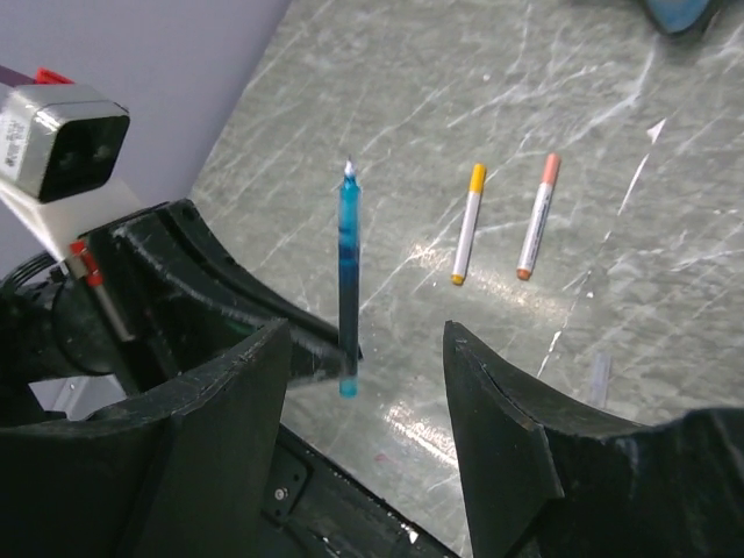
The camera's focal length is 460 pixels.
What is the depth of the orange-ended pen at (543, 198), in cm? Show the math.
Physical size: about 12.5 cm
Opposite edges: (522, 280), (556, 154)
Apparent size = sqrt((556 - 522)^2 + (280 - 154)^2) = 131 px
Distance = focal length * physical size / apparent size = 460 * 12.5 / 131 = 43.9 cm
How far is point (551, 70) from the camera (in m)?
0.46
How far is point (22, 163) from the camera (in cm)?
18.5
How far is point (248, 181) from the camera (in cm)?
58.8
